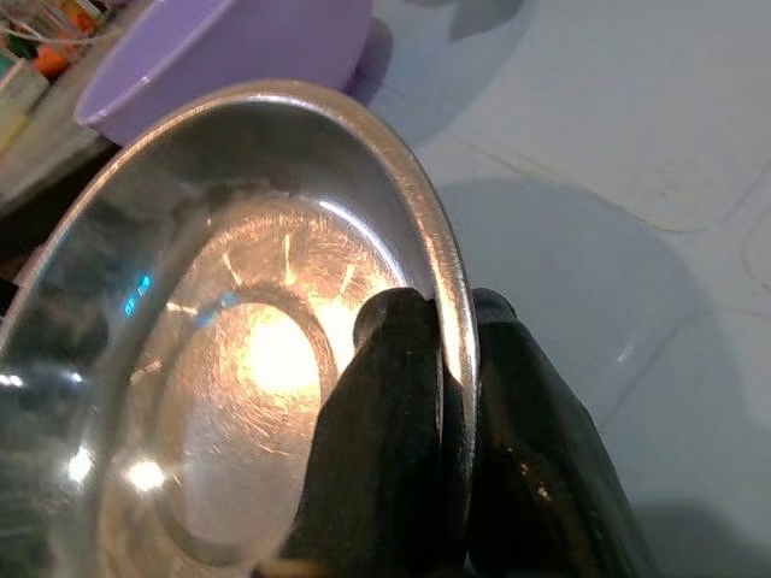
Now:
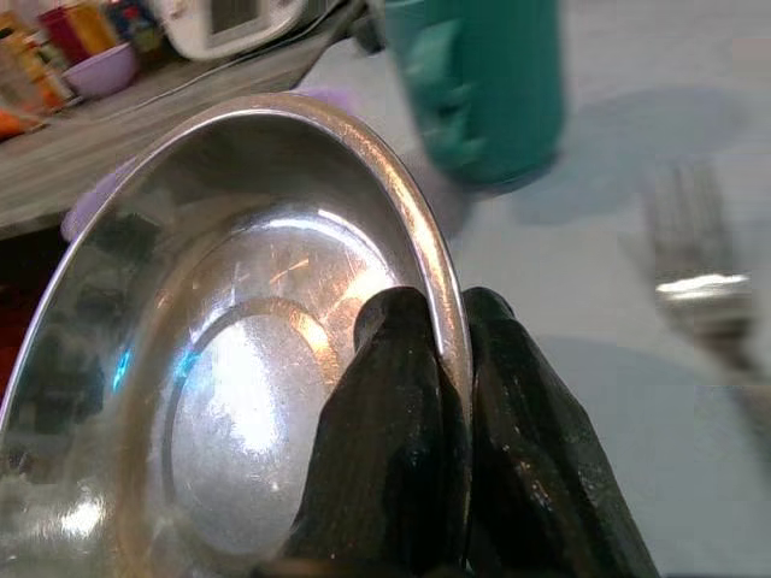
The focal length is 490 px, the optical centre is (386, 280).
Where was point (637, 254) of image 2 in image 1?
out of view
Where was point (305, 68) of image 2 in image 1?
out of view
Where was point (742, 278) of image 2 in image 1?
out of view
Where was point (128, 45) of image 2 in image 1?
out of view
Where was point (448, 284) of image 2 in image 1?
moved
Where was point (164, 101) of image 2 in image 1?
out of view
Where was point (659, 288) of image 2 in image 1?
out of view
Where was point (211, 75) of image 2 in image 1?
out of view
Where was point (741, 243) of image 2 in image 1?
out of view
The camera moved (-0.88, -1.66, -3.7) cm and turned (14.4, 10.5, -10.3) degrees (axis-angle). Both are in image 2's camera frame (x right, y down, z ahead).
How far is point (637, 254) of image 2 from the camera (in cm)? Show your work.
In image 1: out of view, so can't triangulate
Depth ≈ 17.4 cm
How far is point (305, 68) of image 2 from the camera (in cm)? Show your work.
In image 1: out of view, so can't triangulate
Depth ≈ 58.6 cm
